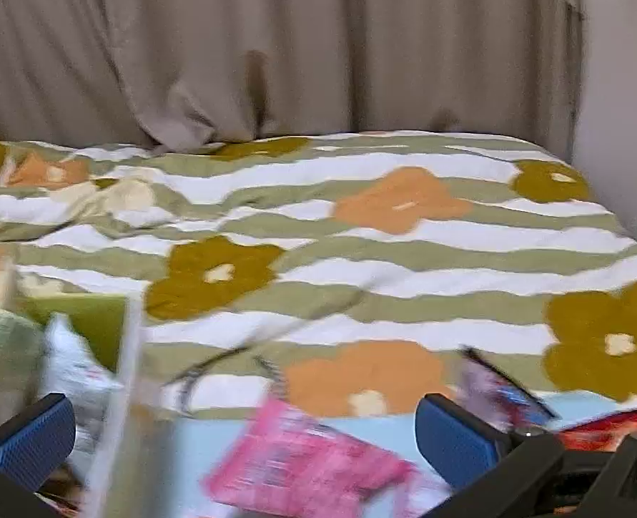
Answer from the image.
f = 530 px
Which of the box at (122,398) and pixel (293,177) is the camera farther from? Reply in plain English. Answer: Pixel (293,177), it's more distant.
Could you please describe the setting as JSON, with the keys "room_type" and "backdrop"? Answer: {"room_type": "bedroom", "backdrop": "greyish-brown curtains"}
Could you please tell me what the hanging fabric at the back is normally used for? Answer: Covering a window and blocking light
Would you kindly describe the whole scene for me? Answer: A striped green and white cover with large orange and mustard flowers is spread out in front of drawn curtains. Nearer the camera, a pink packet and other colourful packets lie on a light blue surface, with an open container holding more items on the left. Parts of a gripper with blue pads show at the lower edges.
